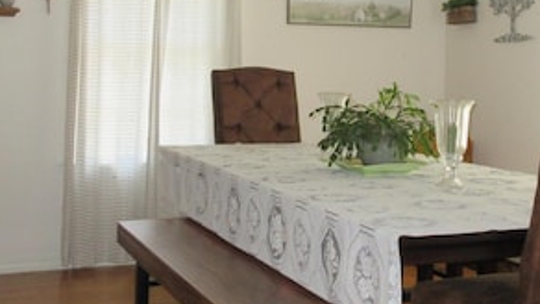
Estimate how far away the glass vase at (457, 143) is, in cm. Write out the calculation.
Edges: (459, 99), (446, 185)
Actual span ≈ 26.7 cm
Span in the image = √((459 - 446)² + (185 - 99)²) = 87 px
Focal length ≈ 870 px
Distance = focal length · actual span / span in the image = 870 · 26.7 / 87 = 267.0 cm
